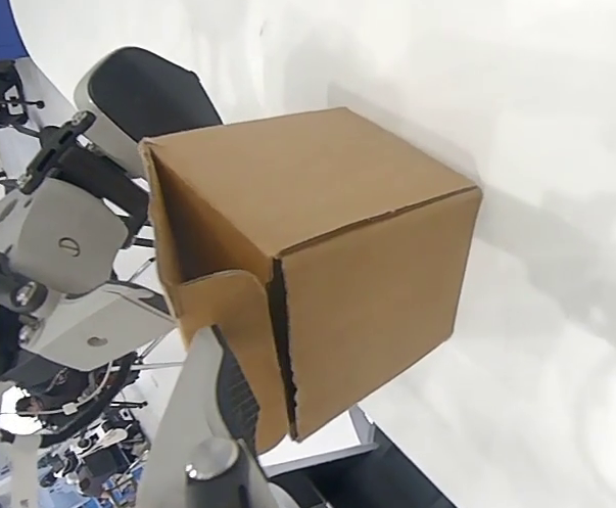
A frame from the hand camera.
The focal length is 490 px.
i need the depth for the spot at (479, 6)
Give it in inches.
5.9 in
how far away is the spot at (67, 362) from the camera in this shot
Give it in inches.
7.2 in
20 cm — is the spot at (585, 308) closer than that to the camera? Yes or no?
Yes
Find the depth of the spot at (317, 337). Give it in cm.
14.9 cm
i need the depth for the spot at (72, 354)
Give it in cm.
18.1 cm
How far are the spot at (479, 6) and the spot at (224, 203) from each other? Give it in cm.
9.8 cm
